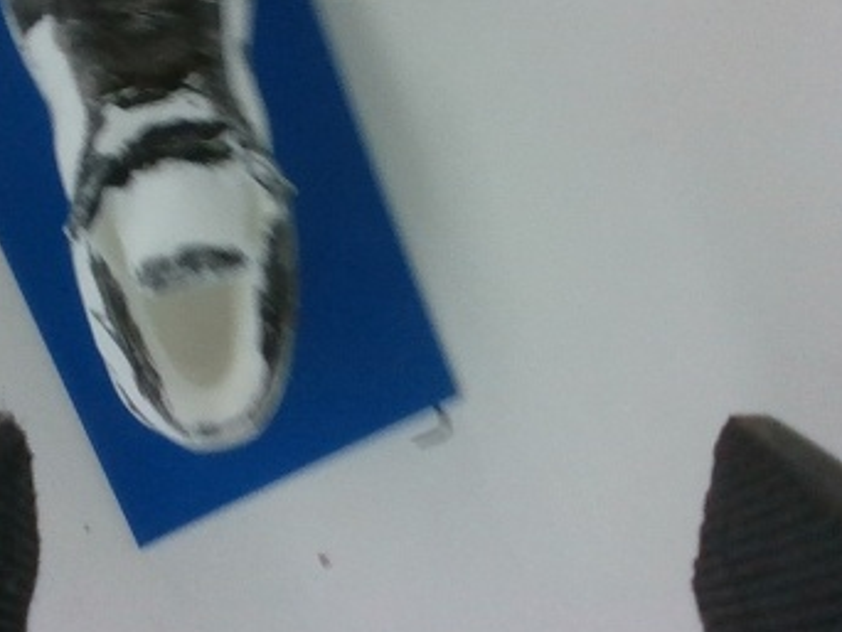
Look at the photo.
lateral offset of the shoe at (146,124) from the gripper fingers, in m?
Something like 0.038 m to the left.
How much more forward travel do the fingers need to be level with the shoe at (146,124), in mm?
Estimated 102 mm.
